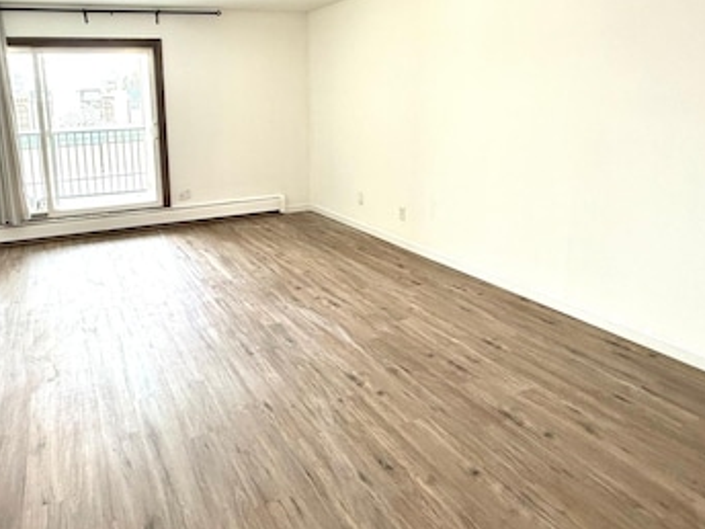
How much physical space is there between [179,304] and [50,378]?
1042 mm

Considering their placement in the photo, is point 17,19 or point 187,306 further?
point 17,19

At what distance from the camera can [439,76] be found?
407cm

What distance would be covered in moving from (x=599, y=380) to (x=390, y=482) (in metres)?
1.31

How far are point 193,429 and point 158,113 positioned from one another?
3.82m

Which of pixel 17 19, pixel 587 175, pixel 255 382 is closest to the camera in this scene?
pixel 255 382

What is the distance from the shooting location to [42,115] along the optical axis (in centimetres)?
446

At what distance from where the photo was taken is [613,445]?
7.74ft

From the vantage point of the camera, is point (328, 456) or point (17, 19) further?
point (17, 19)

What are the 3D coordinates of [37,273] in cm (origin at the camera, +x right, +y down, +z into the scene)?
(-260, 8, 386)

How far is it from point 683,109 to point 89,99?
4928mm

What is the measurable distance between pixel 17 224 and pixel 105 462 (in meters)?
3.60

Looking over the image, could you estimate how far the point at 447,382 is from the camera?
270 centimetres

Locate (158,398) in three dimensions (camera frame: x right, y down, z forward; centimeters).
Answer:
(-93, 62, 239)

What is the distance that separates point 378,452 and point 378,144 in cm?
330

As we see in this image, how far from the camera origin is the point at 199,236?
196 inches

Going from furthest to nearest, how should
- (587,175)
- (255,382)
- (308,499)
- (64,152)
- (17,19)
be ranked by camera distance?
(64,152), (17,19), (587,175), (255,382), (308,499)

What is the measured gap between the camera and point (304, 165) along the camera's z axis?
20.0ft

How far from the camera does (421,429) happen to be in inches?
92.6

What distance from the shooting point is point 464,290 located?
12.7 ft

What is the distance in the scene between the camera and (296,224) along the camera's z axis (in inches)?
218

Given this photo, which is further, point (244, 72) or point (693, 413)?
point (244, 72)

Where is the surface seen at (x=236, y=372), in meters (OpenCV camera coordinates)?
(-0.62, 0.53, 2.65)
